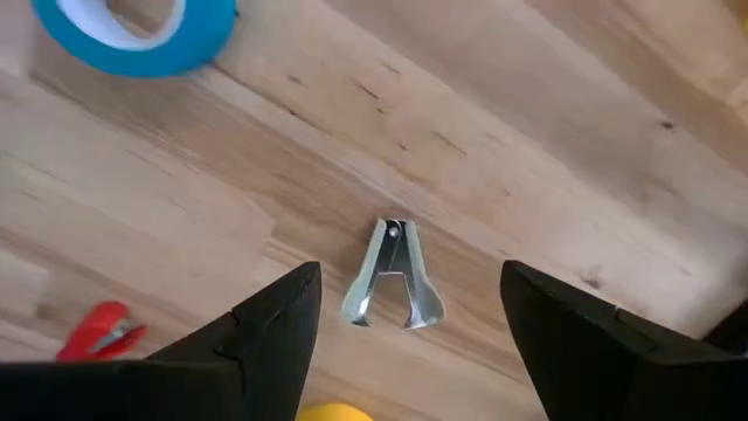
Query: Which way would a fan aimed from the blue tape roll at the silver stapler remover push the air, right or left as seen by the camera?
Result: right
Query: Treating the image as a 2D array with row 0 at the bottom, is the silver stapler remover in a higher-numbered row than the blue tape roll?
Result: no
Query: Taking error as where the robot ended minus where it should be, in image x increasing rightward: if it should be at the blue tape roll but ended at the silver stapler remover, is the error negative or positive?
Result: positive
